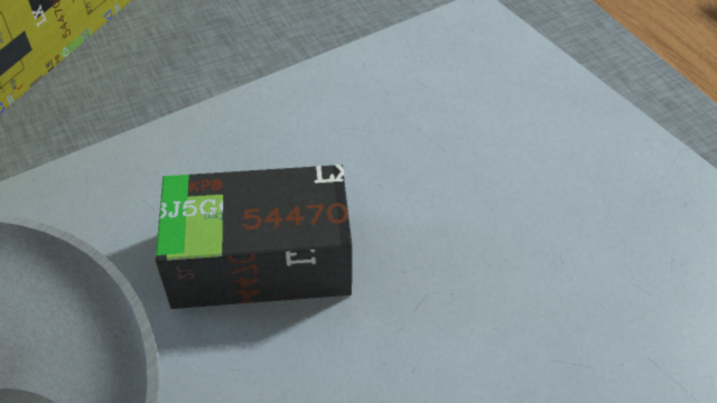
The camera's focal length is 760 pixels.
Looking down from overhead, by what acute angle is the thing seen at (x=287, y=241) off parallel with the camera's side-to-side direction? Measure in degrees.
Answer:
6 deg
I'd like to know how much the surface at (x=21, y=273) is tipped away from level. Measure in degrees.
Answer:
72 deg
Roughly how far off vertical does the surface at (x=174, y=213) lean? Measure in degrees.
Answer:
90 deg
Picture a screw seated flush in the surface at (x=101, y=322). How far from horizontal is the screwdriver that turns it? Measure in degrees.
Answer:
26 deg
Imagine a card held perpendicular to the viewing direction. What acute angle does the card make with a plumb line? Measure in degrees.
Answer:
50 deg
